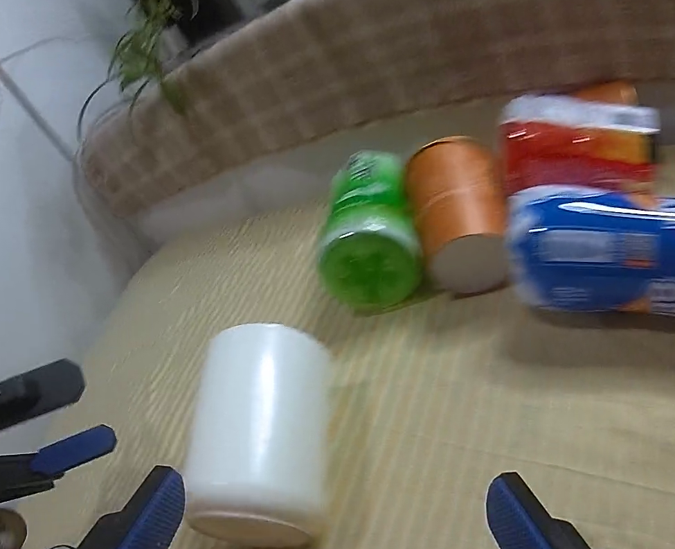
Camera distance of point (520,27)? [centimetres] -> 24.5 cm
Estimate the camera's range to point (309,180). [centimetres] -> 42.4 cm
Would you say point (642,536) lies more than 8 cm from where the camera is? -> Yes
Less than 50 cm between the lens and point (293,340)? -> Yes
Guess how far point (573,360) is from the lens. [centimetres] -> 17.4 cm
